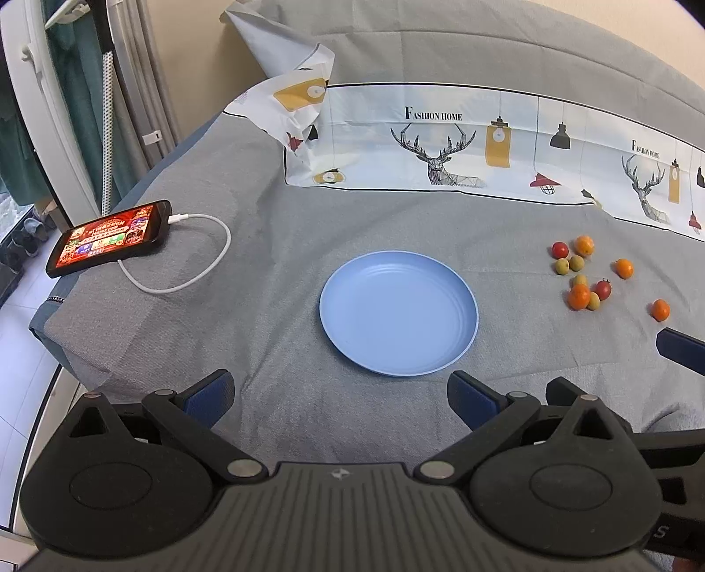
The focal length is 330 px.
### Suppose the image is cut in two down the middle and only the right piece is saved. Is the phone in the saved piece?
no

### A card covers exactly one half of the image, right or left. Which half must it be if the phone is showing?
right

